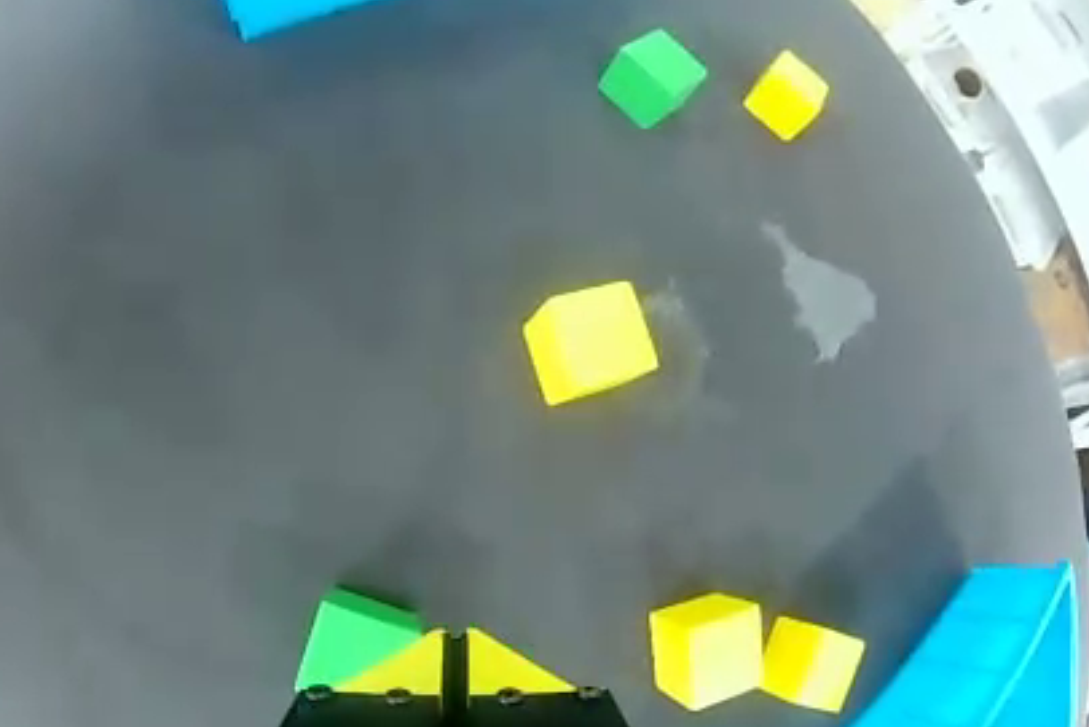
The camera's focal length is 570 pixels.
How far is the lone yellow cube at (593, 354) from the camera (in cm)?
17.4
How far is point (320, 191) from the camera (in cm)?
19.0
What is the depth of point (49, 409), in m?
0.167
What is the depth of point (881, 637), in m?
0.200
